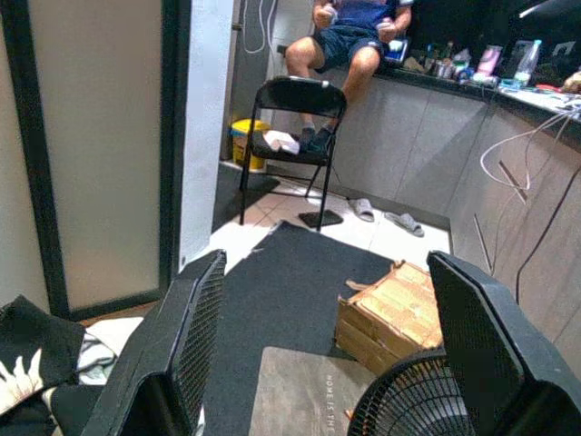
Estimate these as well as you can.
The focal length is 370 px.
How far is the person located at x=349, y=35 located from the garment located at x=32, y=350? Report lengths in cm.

approx 183.2cm

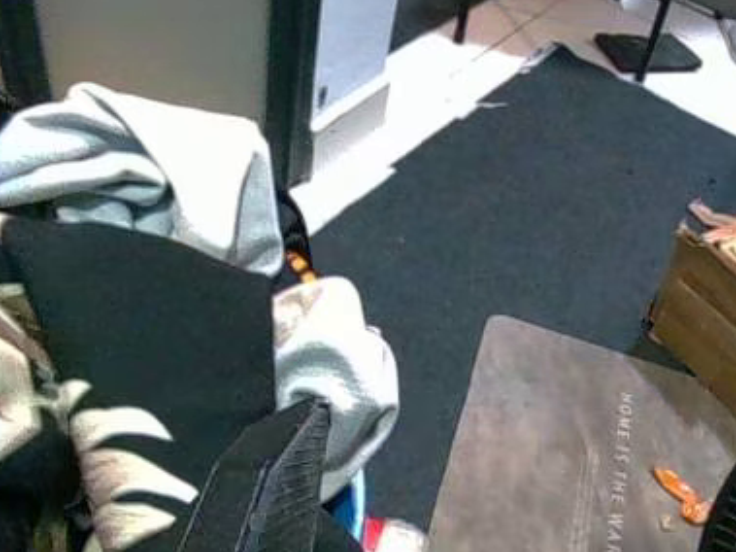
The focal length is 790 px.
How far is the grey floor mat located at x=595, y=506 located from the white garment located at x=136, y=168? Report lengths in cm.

approx 72.7cm

